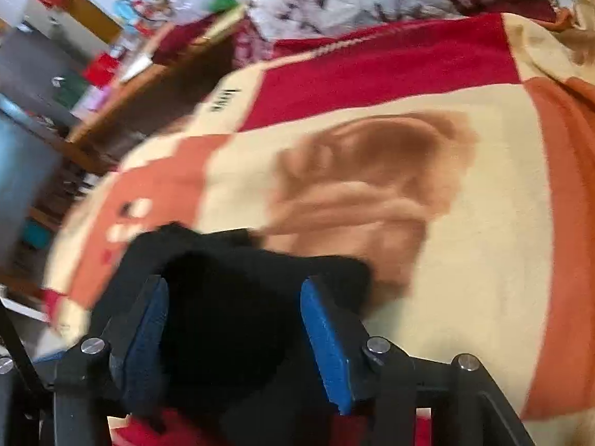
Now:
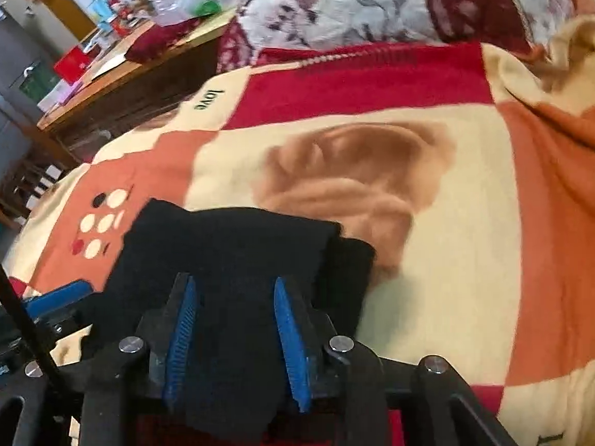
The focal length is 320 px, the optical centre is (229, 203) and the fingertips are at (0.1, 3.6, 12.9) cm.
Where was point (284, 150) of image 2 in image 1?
[293, 153]
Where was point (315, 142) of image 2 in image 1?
[323, 142]
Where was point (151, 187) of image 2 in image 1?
[171, 197]
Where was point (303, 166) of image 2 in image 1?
[312, 170]
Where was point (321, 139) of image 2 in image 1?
[331, 137]
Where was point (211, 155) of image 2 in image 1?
[225, 161]
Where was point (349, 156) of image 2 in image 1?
[360, 156]
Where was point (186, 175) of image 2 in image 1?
[201, 184]
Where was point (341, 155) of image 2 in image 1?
[351, 155]
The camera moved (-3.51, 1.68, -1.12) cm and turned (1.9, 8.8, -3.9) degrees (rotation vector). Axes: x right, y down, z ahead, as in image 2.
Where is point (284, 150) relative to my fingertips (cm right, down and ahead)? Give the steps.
Same point in image 1: (293, 153)
Lens distortion: small
Without the rotation = (293, 153) rotated by (-1.9, -8.8, 3.9) degrees = (246, 167)
Disparity in x = 246 - 284 = -38 px
Pixels from centre = 246 - 229 = 17 px
Depth = (focal length · move right - pixels from centre · move ahead) / disparity = (320 · (-3.51) - 17 · (-1.12)) / (-38) = (-1123.2 - (-19.04)) / (-38) = -1104.16 / (-38) = 29.1 cm
Right of the camera = (x - centre x) · depth / focal length = (284 - 229) · 29.1 / 320 = 5.0 cm
Down from the camera = (y - centre y) · depth / focal length = (150 - 203) · 29.1 / 320 = -4.8 cm
From the fingertips = (right, down, depth) - fingertips = (5.0, -4.8, 29.1) - (0.1, 3.6, 12.9) = (4.9, -8.4, 16.2) cm
Between the fingers? no
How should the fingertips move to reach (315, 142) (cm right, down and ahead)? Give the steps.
Same point in image 1: (323, 142)
Lens distortion: small
Without the rotation = (323, 142) rotated by (-1.9, -8.8, 3.9) degrees = (275, 159)
Disparity in x = 275 - 315 = -40 px
Pixels from centre = 275 - 229 = 46 px
Depth = (focal length · move right - pixels from centre · move ahead) / disparity = (320 · (-3.51) - 46 · (-1.12)) / (-40) = (-1123.2 - (-51.52)) / (-40) = -1071.68 / (-40) = 26.8 cm
Right of the camera ≈ 7.5 cm
Down from the camera ≈ -5.3 cm
From the fingertips = (right, down, depth) - fingertips = (7.5, -5.3, 26.8) - (0.1, 3.6, 12.9) = (7.4, -8.9, 13.9) cm
Between the fingers? no
